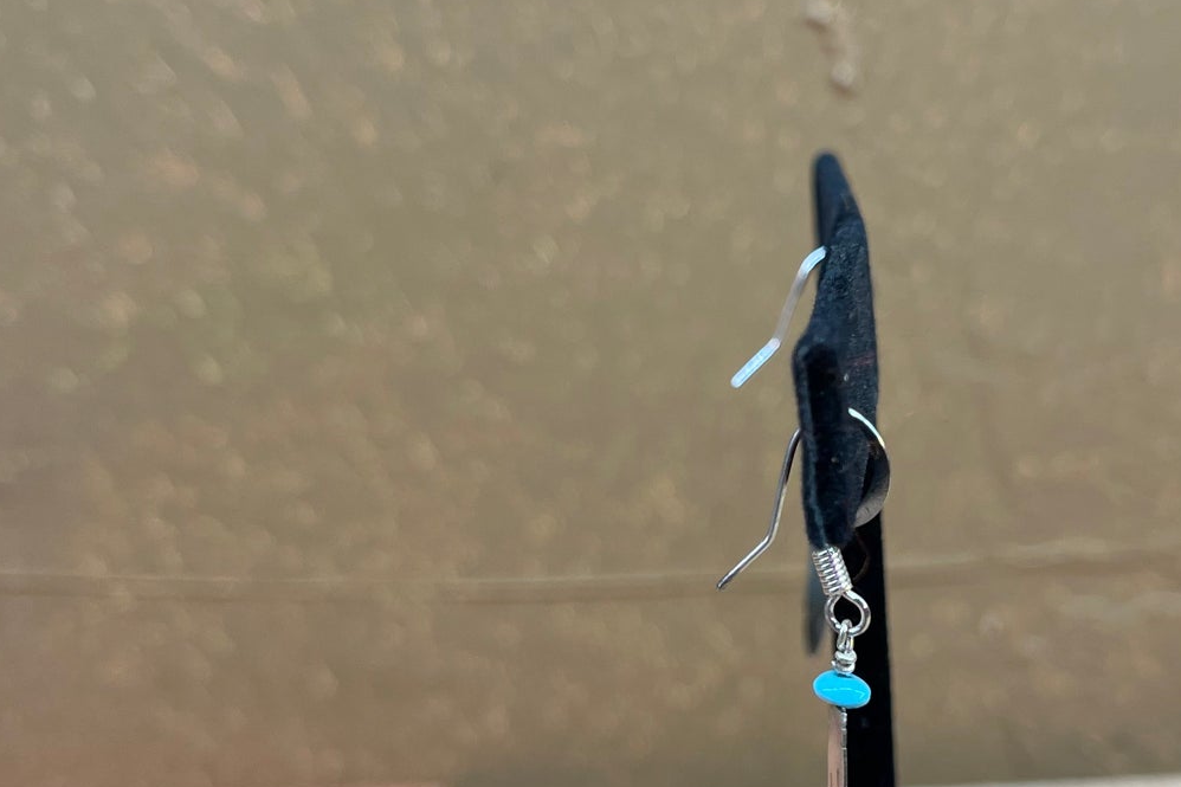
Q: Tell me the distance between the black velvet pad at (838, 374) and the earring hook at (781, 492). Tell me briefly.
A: About 1.7 cm.
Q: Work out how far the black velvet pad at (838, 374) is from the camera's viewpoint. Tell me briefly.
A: Approximately 15.0 cm.
